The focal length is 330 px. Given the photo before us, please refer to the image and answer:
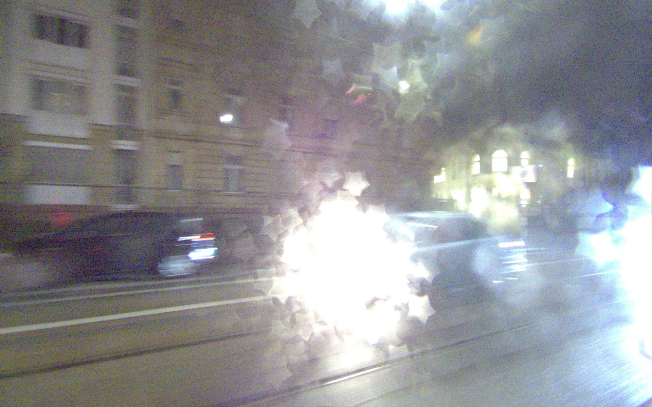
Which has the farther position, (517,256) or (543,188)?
(543,188)

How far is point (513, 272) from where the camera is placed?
247 inches

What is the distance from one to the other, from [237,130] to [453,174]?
98.2 feet

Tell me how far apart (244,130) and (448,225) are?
15.1 metres

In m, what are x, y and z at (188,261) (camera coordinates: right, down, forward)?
(-3.16, 1.20, 7.56)

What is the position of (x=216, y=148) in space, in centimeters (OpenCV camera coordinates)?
(-602, -296, 1799)

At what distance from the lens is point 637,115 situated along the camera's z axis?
73.7ft

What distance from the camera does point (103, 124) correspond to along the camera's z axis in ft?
51.1

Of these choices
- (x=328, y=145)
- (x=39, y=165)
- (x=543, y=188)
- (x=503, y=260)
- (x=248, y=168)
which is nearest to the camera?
(x=503, y=260)

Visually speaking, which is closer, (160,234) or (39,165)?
(160,234)

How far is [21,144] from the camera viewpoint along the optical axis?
46.5ft

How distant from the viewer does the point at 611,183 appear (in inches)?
1768

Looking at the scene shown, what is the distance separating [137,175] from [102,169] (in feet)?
4.66

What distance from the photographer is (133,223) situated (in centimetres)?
714

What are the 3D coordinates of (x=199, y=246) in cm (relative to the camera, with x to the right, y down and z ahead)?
(-297, 89, 769)

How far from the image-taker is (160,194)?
16.9 metres

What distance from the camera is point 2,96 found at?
45.4ft

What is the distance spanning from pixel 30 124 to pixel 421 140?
2287 centimetres

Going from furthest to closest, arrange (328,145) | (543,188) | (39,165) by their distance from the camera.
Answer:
(543,188) > (328,145) > (39,165)

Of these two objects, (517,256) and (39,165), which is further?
(39,165)

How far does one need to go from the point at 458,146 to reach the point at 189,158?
31.1 m

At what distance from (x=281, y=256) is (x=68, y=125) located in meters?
13.1

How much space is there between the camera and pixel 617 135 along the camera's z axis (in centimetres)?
2404
